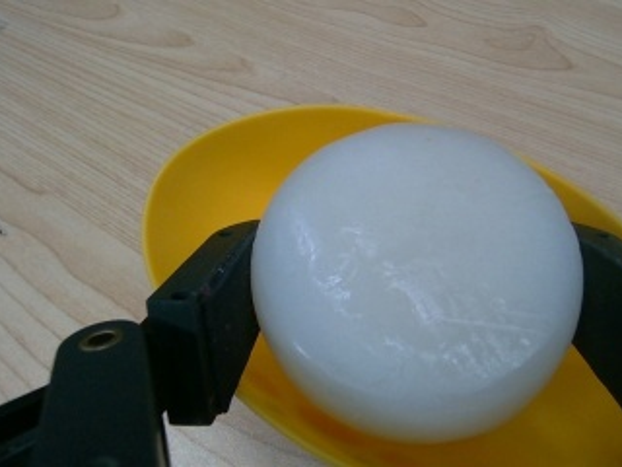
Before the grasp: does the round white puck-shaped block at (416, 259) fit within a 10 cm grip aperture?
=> Yes.
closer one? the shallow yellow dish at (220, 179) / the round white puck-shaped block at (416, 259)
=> The round white puck-shaped block.
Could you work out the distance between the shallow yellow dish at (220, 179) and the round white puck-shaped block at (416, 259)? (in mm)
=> Straight line: 67 mm.
